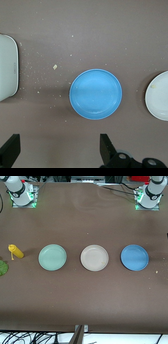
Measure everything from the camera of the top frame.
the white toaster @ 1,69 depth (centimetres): 39.5
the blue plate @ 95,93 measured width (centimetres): 19.9
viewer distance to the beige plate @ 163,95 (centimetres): 52.1
